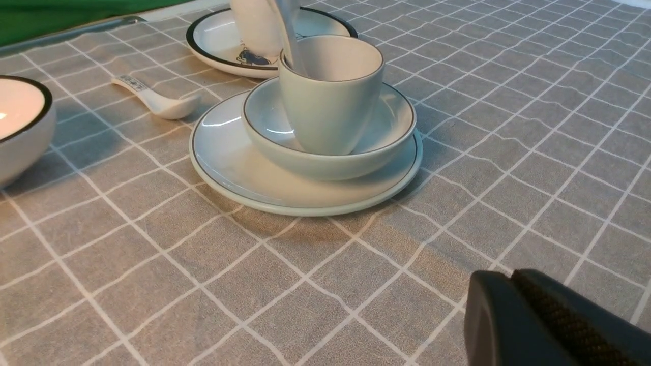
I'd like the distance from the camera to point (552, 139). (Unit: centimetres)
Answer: 41.6 centimeters
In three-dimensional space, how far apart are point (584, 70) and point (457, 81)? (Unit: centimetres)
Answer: 15.8 centimeters
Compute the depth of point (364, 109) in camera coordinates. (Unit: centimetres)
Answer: 31.8 centimeters
